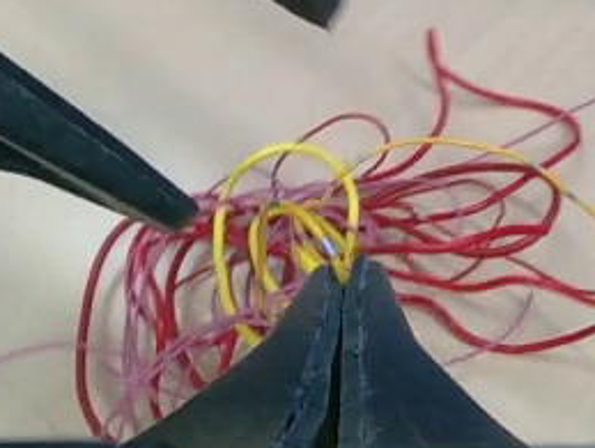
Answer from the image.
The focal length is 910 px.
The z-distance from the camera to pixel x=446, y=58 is 343 millimeters.
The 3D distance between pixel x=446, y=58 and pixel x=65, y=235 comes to 155 millimeters.
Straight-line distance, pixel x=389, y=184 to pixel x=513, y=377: 78 millimeters.
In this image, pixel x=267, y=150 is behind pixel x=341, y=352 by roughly 213 millimeters.
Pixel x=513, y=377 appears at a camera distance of 290 millimeters.
